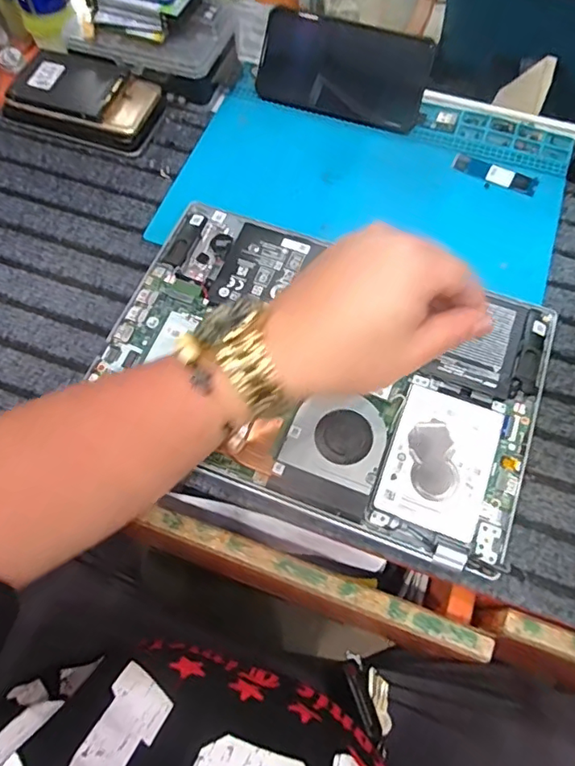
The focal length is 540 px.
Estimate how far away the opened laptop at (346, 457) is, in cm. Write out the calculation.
Opposite edges: (110, 330), (529, 457)
Actual size ~ 33.7 cm
Size in pixels = sqrt((529 - 110)**2 + (457 - 330)**2) = 438 px
Distance = focal length * actual size / size in pixels = 540 * 33.7 / 438 = 41.5 cm
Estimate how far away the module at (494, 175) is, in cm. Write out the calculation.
Opposite edges: (453, 162), (536, 188)
Actual size ~ 8.1 cm
Size in pixels = sqrt((536 - 453)**2 + (188 - 162)**2) = 87 px
Distance = focal length * actual size / size in pixels = 540 * 8.1 / 87 = 50.3 cm
